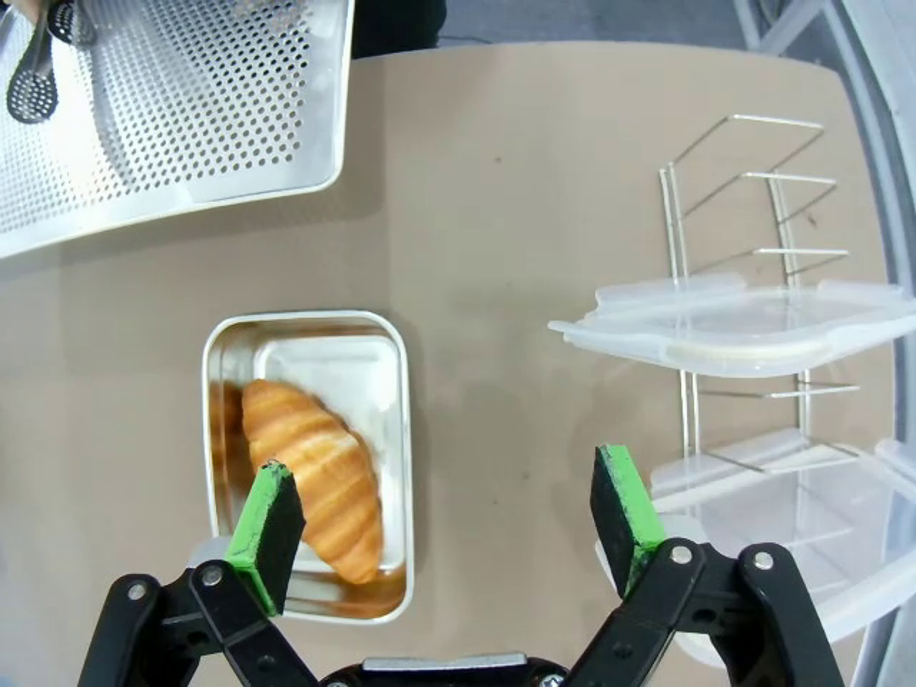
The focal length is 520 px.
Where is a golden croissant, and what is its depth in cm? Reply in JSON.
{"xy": [288, 428], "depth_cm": 30.6}
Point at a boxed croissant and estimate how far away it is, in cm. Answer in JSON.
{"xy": [307, 392], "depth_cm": 34.1}
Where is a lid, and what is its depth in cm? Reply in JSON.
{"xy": [710, 335], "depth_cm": 17.0}
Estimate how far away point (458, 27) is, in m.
1.219
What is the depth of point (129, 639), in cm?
6.8
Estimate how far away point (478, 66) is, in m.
0.336
